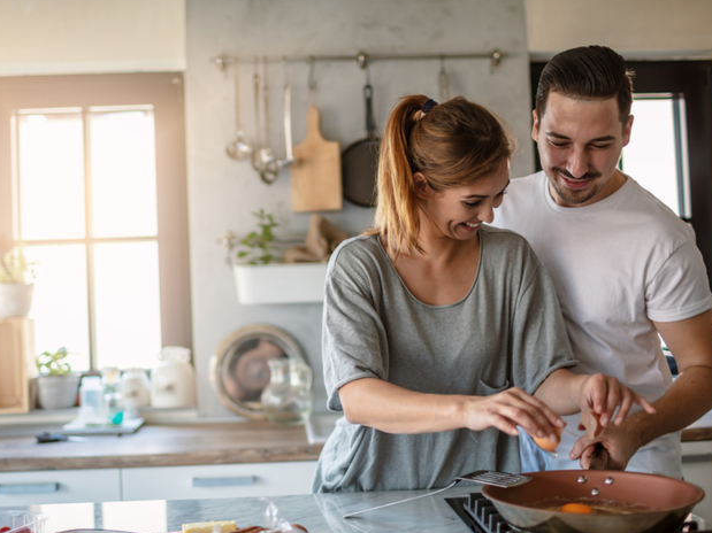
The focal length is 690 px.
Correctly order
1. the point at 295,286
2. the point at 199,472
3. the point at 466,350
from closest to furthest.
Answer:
1. the point at 466,350
2. the point at 199,472
3. the point at 295,286

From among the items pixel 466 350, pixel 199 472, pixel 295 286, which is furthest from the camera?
pixel 295 286

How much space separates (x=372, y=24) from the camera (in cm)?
272

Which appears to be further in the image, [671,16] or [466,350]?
[671,16]

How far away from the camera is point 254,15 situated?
106 inches

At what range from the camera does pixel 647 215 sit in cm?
149

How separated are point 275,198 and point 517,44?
1.12 metres

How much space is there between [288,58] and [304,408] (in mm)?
1348

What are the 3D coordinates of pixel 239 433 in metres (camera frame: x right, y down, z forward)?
(-0.41, 0.59, 2.40)

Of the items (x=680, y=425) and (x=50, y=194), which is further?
(x=50, y=194)

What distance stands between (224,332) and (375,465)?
4.68 ft

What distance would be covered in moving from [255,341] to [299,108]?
0.93 meters

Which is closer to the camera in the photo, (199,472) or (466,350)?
(466,350)

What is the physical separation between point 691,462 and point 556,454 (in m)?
1.00

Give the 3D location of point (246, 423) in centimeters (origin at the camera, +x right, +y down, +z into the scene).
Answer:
(-41, 59, 258)

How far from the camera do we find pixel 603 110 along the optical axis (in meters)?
1.37

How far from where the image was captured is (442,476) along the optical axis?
4.52 feet

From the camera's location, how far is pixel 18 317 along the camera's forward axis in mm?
2584

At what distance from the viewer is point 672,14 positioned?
2.84m

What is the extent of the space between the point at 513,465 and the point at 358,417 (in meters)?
0.39

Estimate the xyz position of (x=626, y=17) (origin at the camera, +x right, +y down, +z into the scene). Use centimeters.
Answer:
(107, -99, 282)

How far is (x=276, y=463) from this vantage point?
217 centimetres

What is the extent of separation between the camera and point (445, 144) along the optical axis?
1.30 meters
